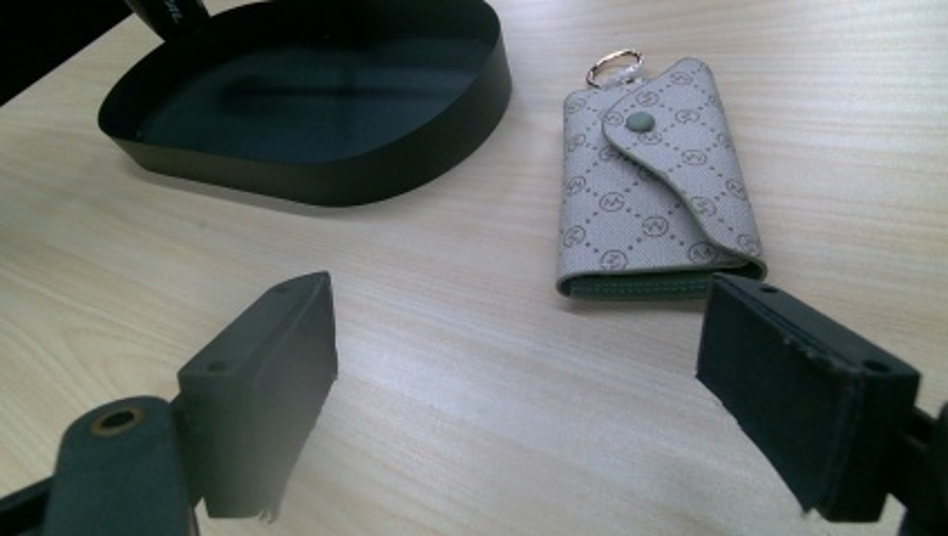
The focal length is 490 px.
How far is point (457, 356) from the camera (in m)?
0.177
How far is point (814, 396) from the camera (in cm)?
6.8
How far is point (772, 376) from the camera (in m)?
0.077
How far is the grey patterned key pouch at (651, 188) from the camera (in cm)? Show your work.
True size ≈ 6.2 cm
Edge pixels: (563, 211), (738, 166)
Apparent size = √((738 - 563)² + (211 - 166)²) = 181 px
Depth = focal length · true size / apparent size = 490 · 6.2 / 181 = 16.8 cm
